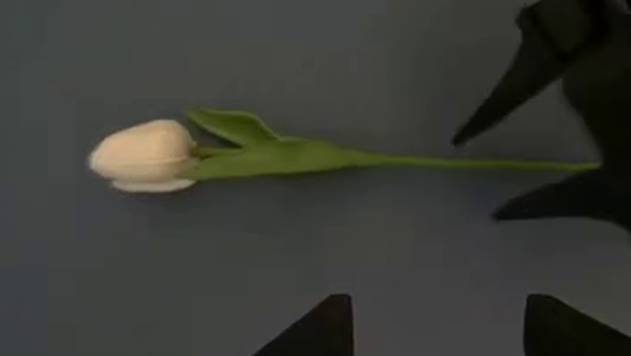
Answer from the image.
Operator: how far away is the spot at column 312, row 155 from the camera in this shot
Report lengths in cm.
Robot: It's about 29.6 cm away.
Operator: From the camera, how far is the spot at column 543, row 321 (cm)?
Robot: Close to 8.7 cm.
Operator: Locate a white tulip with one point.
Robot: column 143, row 152
